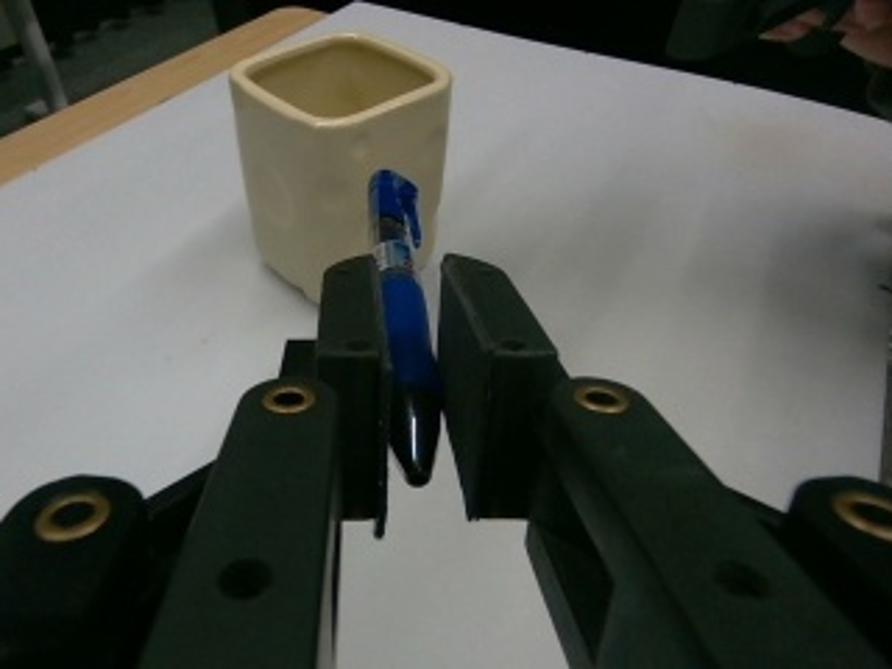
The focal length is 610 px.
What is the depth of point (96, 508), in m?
0.060
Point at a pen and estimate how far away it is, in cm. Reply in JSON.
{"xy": [416, 391], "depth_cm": 9.6}
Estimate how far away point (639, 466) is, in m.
0.061
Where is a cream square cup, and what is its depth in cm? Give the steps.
Position in the image: (341, 98)
Endpoints: (243, 179), (444, 149)
Apparent size = sqrt((444 - 243)**2 + (179 - 149)**2) = 203 px
Actual size ~ 9.7 cm
Depth = focal length * actual size / apparent size = 610 * 9.7 / 203 = 29.1 cm
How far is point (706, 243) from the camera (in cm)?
35.5
